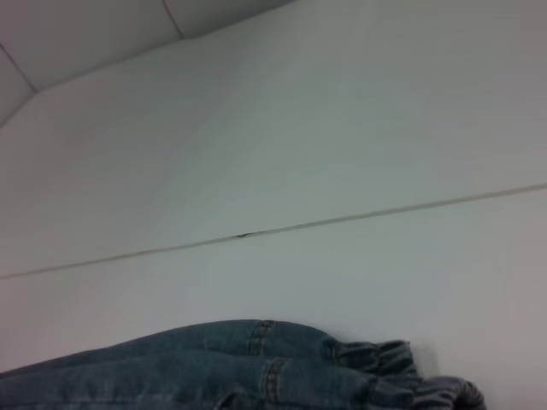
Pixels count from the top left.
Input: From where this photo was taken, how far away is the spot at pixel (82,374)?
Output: 362 mm
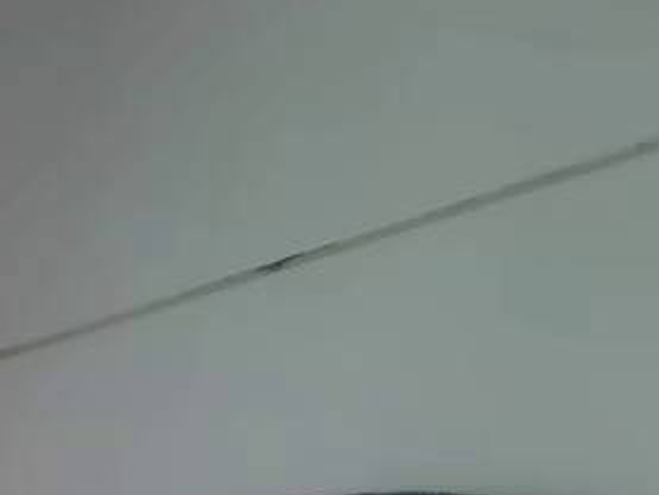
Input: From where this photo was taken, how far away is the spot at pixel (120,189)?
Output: 509 mm
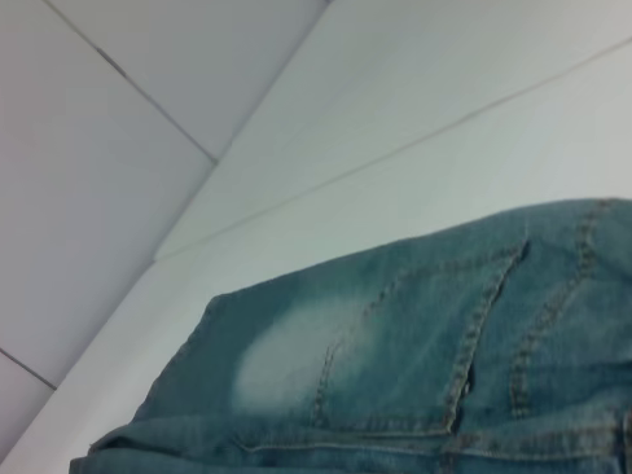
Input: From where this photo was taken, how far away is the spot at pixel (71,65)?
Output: 1024 mm
